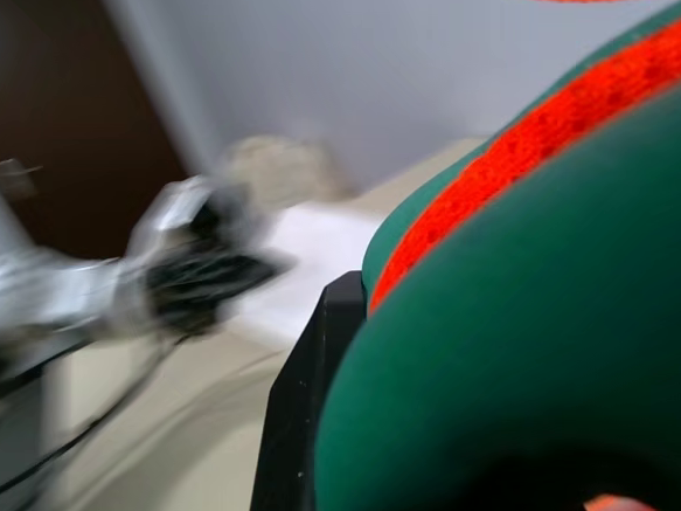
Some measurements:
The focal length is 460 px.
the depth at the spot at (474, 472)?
Around 6 centimeters
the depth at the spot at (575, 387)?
Around 5 centimeters
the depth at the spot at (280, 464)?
Around 7 centimeters
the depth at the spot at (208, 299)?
Around 31 centimeters
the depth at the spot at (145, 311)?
Around 32 centimeters
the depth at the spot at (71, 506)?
Around 39 centimeters
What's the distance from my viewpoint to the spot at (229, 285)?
Around 31 centimeters
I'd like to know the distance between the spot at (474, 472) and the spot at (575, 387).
Around 2 centimeters
